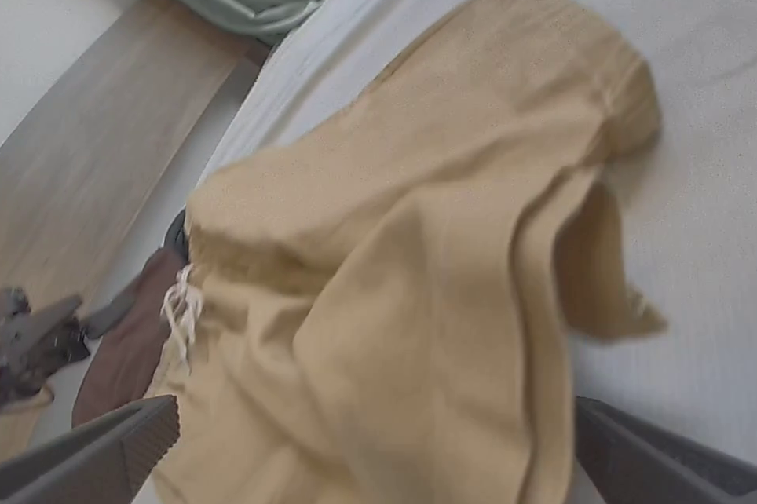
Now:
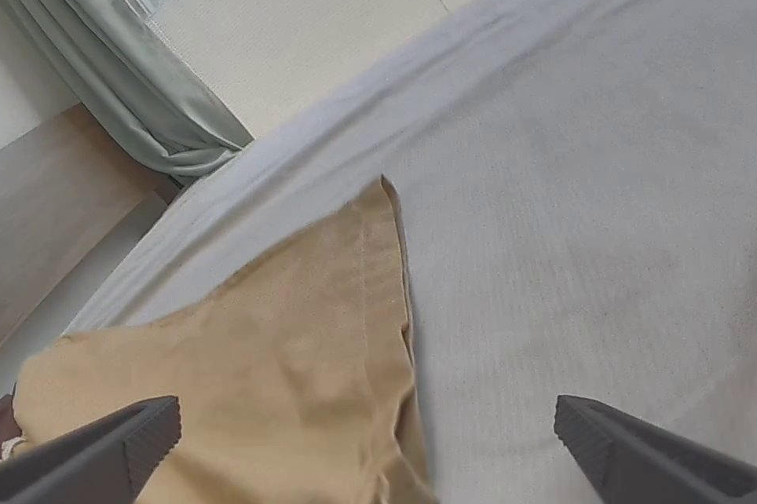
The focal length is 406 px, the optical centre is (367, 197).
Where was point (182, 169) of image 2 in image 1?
[270, 27]
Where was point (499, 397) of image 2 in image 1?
[701, 52]
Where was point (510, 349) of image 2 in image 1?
[699, 24]
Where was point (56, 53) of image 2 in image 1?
out of view
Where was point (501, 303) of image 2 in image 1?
[680, 1]
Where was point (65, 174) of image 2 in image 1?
[159, 53]
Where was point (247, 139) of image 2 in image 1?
out of view
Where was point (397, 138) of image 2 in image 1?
out of view
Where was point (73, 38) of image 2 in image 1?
out of view
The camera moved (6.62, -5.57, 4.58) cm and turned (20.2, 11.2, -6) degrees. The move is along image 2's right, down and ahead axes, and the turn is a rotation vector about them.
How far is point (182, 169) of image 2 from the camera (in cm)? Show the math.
Match in image 1: (270, 27)
Lens distortion: too large to triangulate
Estimated depth ≈ 120.7 cm
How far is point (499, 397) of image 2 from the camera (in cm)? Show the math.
Match in image 1: (701, 52)
Lens distortion: too large to triangulate
Estimated depth ≈ 11.5 cm
